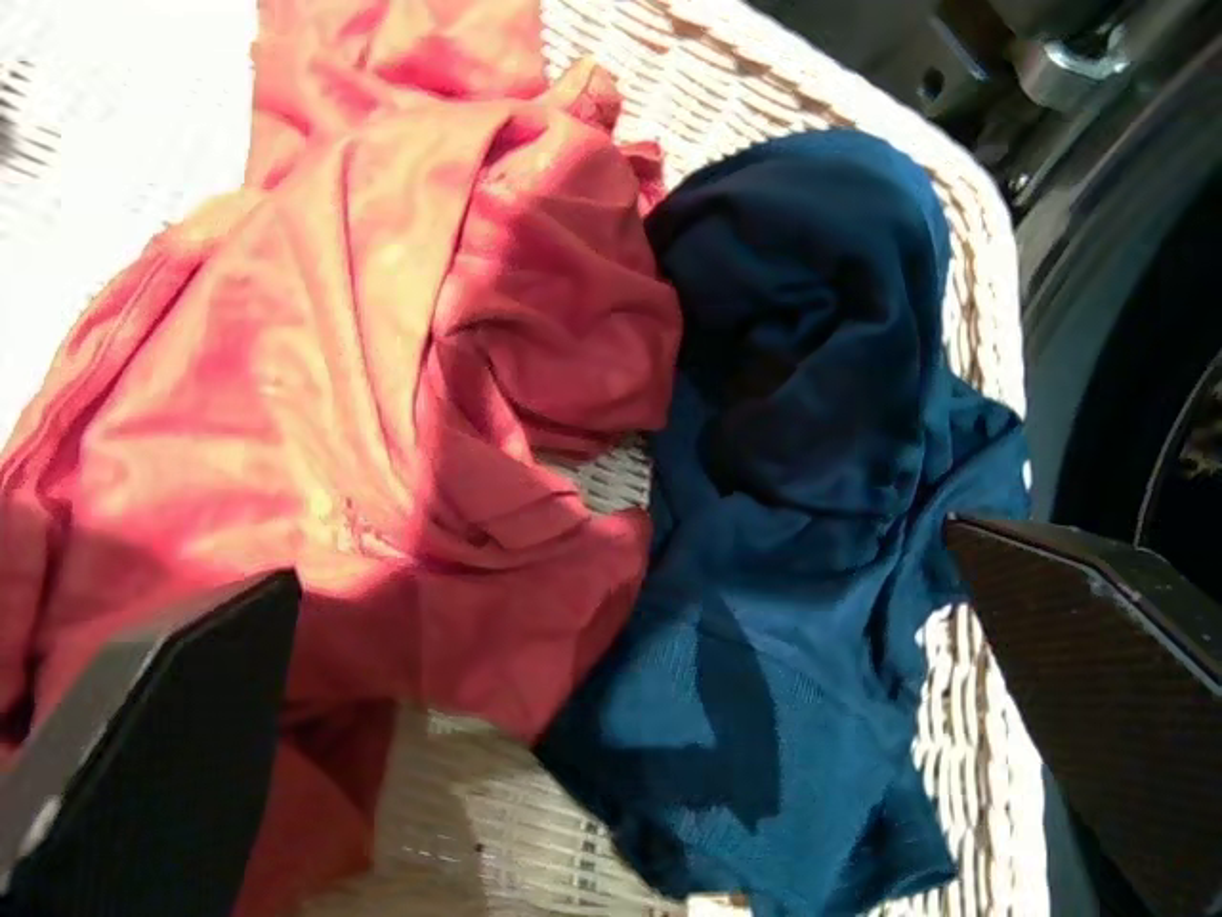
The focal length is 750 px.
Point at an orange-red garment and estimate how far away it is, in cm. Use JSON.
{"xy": [325, 383], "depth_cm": 19.2}
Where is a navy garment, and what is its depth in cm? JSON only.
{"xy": [736, 740], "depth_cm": 21.1}
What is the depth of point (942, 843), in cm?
21.1
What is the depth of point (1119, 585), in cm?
7.1
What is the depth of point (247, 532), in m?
0.182
